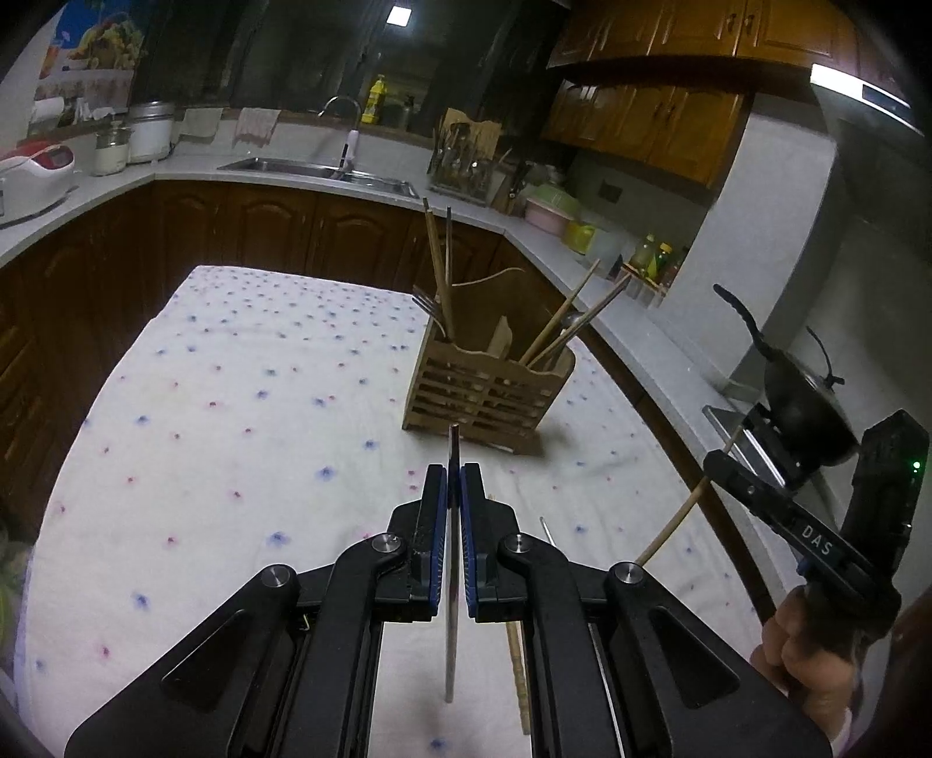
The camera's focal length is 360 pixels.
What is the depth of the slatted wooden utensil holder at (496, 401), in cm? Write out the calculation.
True span ≈ 18.8 cm
Opposite edges: (478, 441), (514, 268)
Span in pixels = √((514 − 478)² + (441 − 268)²) = 177 px
Depth = focal length × true span ÷ span in pixels = 360 × 18.8 ÷ 177 = 38.2 cm
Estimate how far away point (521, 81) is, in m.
1.41
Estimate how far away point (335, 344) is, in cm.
45.7
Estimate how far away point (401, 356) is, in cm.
48.3
